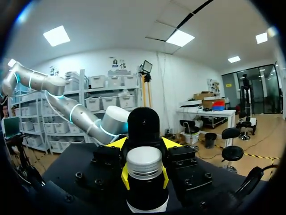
How far is the surface at x=167, y=79 from me, looking through this camera?
A: 2.54 m
B: 1.42 m
C: 0.79 m
A
What is the distance between the surface at x=183, y=112 and the surface at x=112, y=98, measured point to point?
A: 2.96 m
B: 1.57 m
B
In this picture, how far from the camera is the surface at x=204, y=88?
A: 5.53 m
B: 0.94 m
C: 3.07 m
D: 1.70 m
C
